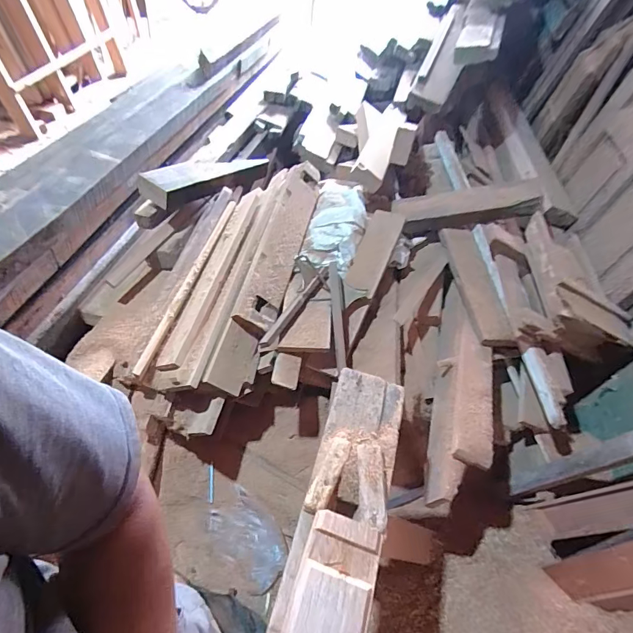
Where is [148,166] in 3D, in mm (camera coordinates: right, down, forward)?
(-623, -543, 1462)

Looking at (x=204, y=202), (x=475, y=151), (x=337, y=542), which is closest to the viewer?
(x=337, y=542)

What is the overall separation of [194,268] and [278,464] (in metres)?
0.668

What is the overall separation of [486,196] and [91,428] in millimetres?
1267

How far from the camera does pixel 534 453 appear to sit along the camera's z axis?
3.564ft

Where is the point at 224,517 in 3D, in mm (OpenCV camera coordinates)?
(-286, 617, 1159)

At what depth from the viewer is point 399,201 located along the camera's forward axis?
1360 millimetres

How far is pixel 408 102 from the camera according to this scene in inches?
59.07

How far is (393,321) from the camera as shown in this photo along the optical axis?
3.762ft

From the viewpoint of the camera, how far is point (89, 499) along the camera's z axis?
0.230m

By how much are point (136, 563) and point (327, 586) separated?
31.4 centimetres

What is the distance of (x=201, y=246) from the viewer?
4.458ft

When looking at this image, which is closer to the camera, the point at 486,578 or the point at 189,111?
the point at 486,578

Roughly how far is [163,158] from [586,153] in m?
1.409

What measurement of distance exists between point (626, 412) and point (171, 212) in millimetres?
1439

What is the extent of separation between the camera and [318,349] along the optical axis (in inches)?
43.60

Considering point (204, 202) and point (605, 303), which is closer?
point (605, 303)

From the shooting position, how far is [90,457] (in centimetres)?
23.0

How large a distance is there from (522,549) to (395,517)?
1.101 feet

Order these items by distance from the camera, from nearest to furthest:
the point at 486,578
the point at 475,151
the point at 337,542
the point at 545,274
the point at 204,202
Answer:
the point at 337,542
the point at 486,578
the point at 545,274
the point at 204,202
the point at 475,151

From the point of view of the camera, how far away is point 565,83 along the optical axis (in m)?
1.421

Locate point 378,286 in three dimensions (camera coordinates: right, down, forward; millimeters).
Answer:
(180, -86, 1261)

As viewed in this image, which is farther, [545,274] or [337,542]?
[545,274]
